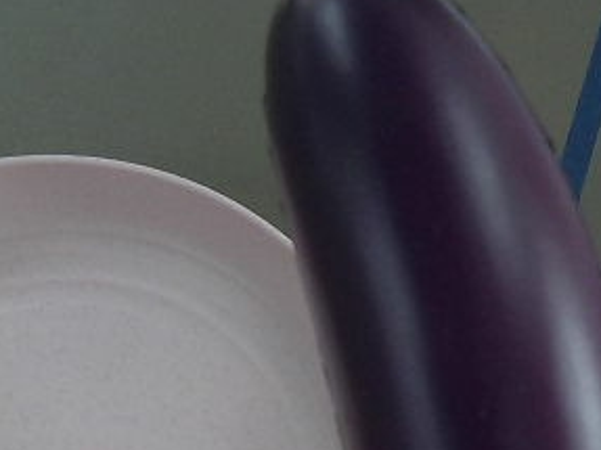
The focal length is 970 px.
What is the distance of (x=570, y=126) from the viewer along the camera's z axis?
1.073ft

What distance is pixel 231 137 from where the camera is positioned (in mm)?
344

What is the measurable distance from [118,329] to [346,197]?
0.765 feet

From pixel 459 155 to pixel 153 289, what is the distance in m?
0.24

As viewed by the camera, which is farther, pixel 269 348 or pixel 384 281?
pixel 269 348

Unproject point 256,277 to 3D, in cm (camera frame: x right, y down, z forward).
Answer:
(-1.3, 1.6, 30.4)

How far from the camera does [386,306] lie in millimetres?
90

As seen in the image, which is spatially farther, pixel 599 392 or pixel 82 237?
pixel 82 237

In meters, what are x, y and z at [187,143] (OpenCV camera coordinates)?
(-0.038, -0.028, 0.345)

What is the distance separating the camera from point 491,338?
8.5 cm

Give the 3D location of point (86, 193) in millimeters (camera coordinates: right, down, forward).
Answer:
(-66, -9, 321)

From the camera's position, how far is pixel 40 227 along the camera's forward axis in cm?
32.4

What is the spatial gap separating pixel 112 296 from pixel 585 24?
0.19 meters

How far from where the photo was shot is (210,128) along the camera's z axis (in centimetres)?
34.6

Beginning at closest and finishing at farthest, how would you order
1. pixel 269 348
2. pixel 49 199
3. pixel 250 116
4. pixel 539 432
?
pixel 539 432 < pixel 269 348 < pixel 49 199 < pixel 250 116

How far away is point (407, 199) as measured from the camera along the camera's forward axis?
9.1cm

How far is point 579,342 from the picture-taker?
8.5 cm

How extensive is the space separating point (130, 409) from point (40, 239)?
6.2 cm

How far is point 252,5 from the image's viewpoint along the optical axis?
14.35 inches

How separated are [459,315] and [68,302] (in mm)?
251

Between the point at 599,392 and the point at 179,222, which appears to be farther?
the point at 179,222

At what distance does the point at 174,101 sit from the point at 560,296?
27.9 centimetres

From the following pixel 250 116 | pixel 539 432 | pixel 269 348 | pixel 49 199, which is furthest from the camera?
pixel 250 116
